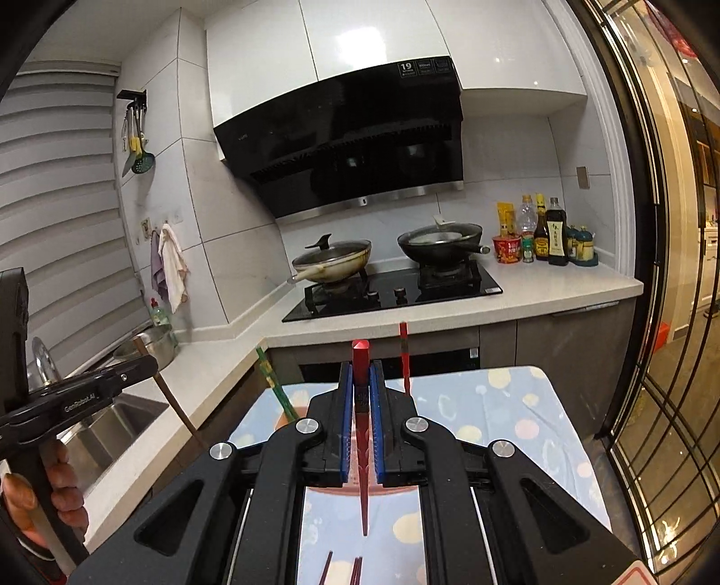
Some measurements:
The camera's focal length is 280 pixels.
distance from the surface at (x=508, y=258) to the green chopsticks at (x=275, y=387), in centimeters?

About 103.7 cm.

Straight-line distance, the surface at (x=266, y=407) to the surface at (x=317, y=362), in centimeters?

About 30.2 cm.

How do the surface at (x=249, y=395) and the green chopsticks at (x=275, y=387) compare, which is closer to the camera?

The green chopsticks at (x=275, y=387).

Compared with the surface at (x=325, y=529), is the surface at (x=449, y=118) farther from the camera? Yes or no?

Yes.

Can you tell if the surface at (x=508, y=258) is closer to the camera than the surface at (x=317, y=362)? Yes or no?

No.

